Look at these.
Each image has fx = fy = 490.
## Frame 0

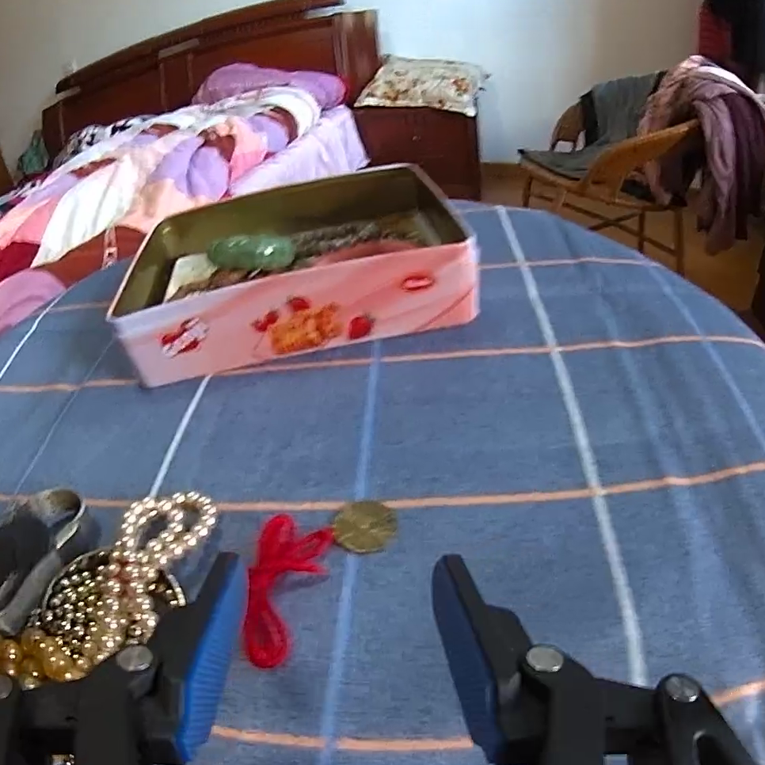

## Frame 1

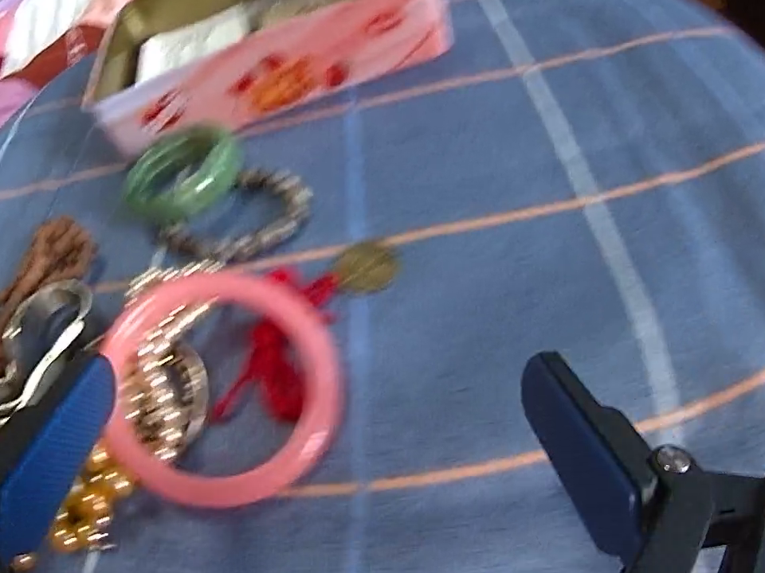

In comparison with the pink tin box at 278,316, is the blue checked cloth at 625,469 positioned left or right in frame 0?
right
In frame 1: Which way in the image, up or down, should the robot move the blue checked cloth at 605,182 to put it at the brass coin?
down
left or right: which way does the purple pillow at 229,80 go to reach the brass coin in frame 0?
right
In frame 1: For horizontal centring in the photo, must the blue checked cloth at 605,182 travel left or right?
left
